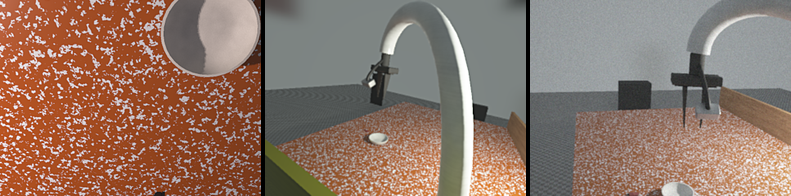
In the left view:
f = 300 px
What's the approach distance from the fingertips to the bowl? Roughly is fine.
~26 cm

